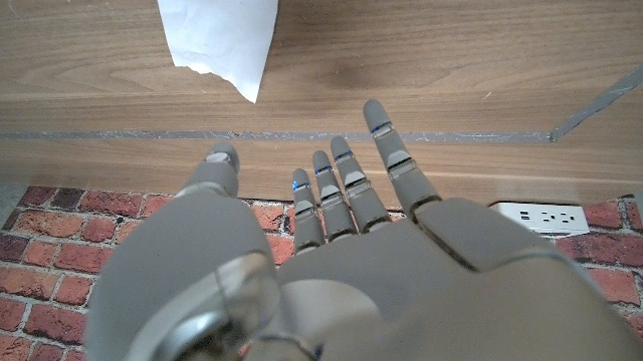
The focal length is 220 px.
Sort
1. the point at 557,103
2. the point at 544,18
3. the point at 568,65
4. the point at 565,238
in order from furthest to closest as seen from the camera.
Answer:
the point at 565,238 → the point at 557,103 → the point at 568,65 → the point at 544,18

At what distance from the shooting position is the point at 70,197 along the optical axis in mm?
626

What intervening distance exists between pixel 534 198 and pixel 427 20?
409 mm

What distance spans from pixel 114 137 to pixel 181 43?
263 millimetres

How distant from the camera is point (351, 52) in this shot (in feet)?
0.584

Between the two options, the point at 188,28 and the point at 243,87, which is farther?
the point at 243,87

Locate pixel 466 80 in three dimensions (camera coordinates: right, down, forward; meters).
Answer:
(0.129, -0.084, 0.192)

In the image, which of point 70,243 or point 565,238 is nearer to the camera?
point 565,238

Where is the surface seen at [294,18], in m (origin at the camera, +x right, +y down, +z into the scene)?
(-0.015, -0.110, 0.159)

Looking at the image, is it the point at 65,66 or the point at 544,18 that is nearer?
the point at 544,18

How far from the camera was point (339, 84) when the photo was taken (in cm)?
20.8

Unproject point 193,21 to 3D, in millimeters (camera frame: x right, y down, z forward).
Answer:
(-90, -111, 164)

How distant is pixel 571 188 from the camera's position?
0.348m

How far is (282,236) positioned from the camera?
0.517m

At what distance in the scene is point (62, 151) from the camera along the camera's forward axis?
0.408 m

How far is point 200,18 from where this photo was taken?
0.161m

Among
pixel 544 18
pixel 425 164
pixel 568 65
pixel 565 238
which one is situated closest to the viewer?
pixel 544 18

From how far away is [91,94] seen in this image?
25.6 cm

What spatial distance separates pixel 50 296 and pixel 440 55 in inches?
35.34

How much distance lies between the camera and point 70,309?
1.739 feet

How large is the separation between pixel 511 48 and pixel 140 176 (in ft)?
2.041

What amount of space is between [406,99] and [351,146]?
0.314 ft

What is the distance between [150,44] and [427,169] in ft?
1.163
